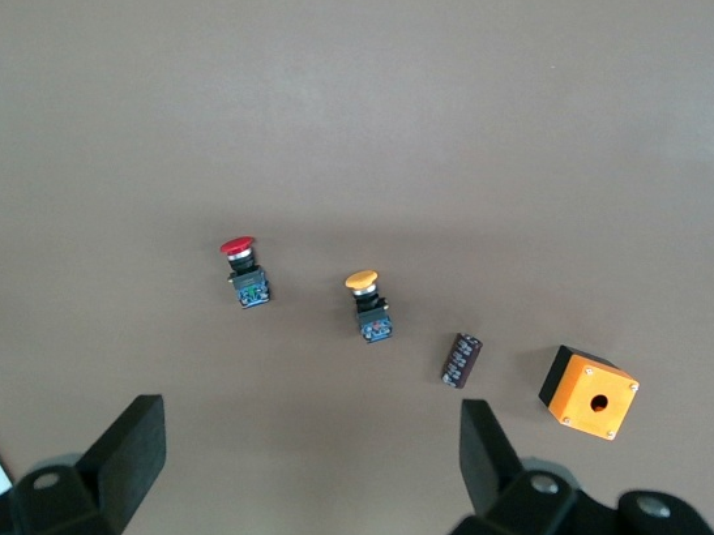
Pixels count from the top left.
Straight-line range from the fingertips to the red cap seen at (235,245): 43 cm.
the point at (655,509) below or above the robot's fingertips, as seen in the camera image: Below.
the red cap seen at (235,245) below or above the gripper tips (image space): Above.
